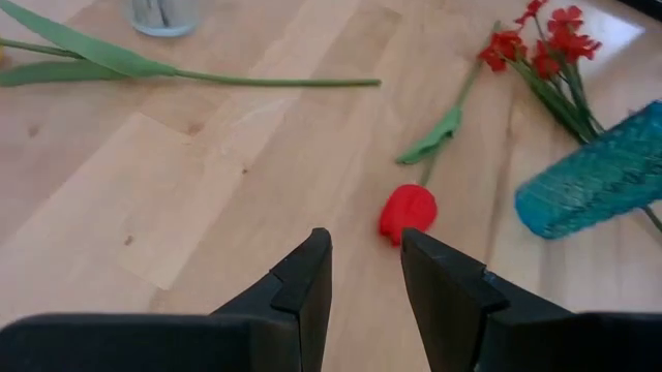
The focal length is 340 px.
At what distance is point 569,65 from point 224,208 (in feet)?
1.192

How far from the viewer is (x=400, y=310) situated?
0.735 ft

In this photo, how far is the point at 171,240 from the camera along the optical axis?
21.1cm

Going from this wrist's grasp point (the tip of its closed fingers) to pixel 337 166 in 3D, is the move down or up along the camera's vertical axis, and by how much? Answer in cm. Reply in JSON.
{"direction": "up", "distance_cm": 3.6}

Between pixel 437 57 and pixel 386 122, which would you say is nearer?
pixel 386 122

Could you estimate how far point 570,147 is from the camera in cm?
33.7

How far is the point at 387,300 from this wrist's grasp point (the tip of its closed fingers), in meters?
0.131

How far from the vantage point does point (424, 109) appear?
1.027 ft

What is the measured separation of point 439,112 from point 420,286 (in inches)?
10.24

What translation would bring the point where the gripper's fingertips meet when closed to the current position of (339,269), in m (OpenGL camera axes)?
(-0.006, -0.035, -0.118)

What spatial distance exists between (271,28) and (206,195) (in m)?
0.181

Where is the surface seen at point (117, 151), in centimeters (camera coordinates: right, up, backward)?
(-14.9, 2.6, -22.8)

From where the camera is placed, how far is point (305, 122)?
275 mm

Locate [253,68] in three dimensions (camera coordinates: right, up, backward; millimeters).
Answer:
(-69, 104, -288)

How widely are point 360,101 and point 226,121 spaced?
117 mm

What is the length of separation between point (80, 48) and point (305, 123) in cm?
16.6

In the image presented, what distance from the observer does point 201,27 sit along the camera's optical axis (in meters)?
0.296

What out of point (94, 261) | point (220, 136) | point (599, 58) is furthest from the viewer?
point (599, 58)

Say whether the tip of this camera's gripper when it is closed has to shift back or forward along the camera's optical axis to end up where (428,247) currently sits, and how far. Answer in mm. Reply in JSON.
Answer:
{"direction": "back", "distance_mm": 21}

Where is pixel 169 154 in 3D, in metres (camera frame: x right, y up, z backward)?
(-0.116, 0.024, -0.236)

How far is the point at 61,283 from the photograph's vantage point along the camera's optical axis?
187 mm

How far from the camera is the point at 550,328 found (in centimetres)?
4.2

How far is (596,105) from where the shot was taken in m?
0.379

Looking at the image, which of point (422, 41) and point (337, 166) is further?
point (422, 41)

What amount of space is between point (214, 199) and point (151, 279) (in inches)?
2.44

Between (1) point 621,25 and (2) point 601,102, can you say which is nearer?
(2) point 601,102

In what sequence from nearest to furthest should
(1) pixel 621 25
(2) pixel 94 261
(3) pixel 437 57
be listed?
(2) pixel 94 261 → (3) pixel 437 57 → (1) pixel 621 25
